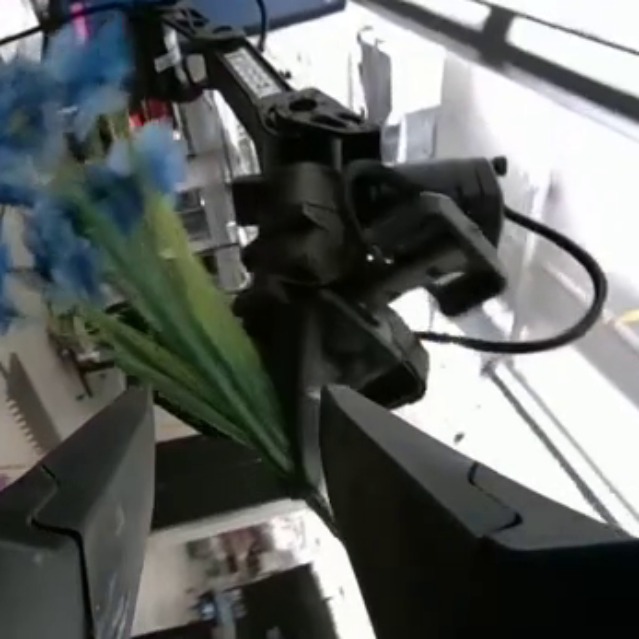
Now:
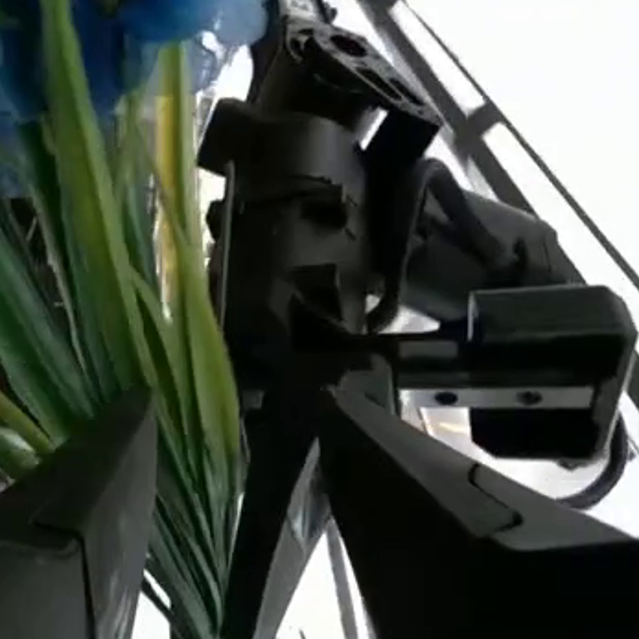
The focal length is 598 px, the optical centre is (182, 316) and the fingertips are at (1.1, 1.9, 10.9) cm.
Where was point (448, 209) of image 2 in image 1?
[391, 183]
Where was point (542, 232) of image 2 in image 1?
[475, 170]
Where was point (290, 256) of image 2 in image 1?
[286, 257]
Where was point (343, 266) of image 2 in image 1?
[325, 246]
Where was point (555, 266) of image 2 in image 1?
[488, 190]
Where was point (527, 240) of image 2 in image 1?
[462, 180]
